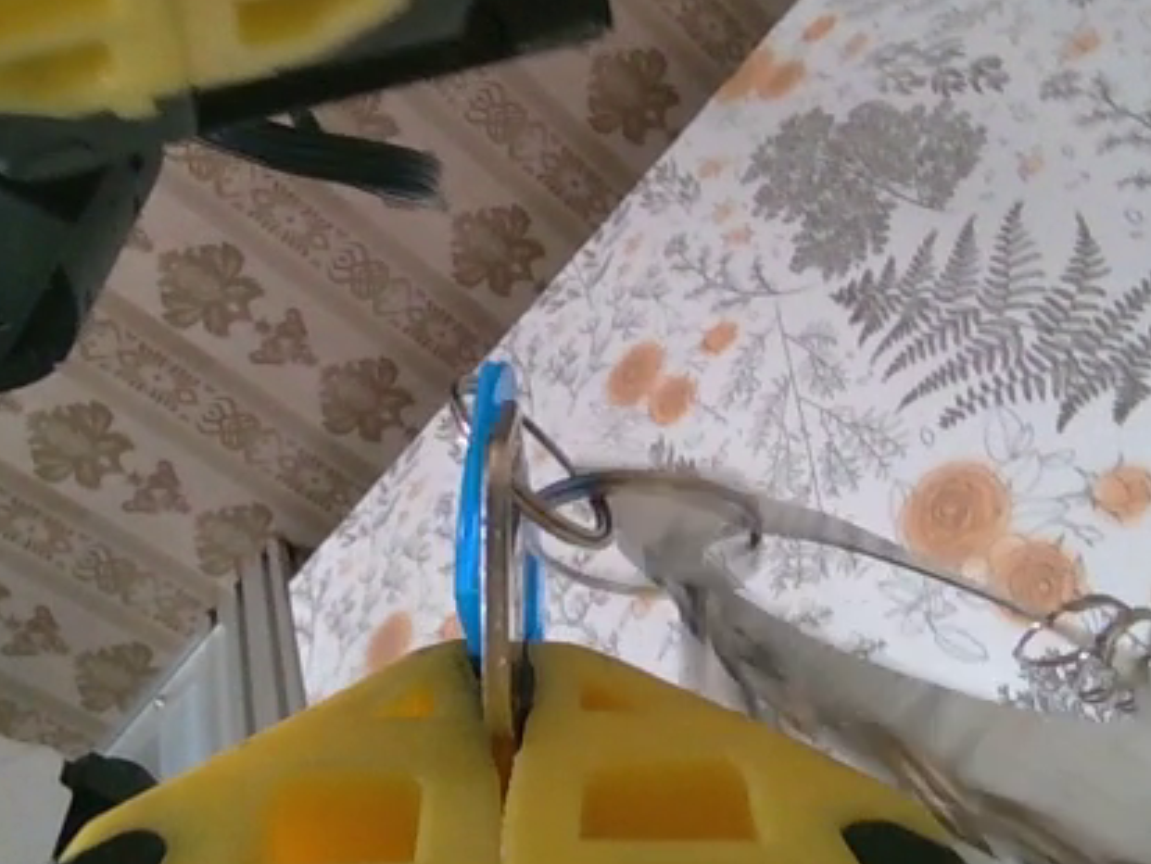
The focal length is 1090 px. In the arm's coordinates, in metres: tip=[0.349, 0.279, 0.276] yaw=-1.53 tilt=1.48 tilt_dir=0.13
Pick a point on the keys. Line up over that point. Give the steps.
Keys: at (482, 457)
Going straight down, the gripper lands: below the image
Gap right in the image ≈ 0.013 m
Gap up in the image ≈ 0.007 m
Image right, in the arm's axes = (cos(yaw), sin(yaw)) = (cos(-1.53), sin(-1.53)) = (0.041, -0.999)
Image up, in the arm's axes = (-sin(yaw), cos(yaw)) = (0.999, 0.041)
Move = gap right · image right + gap up · image up = 0.013 · (0.041, -0.999) + 0.007 · (0.999, 0.041) = (0.008, -0.013) m
Target = tip + move = (0.349, 0.279) + (0.008, -0.013) = (0.357, 0.266) m
Distance to move = √(0.008² + (-0.013)²) = 0.015 m
Lined up before the move (within 0.02 m)? 0.015 < 0.02, so yes
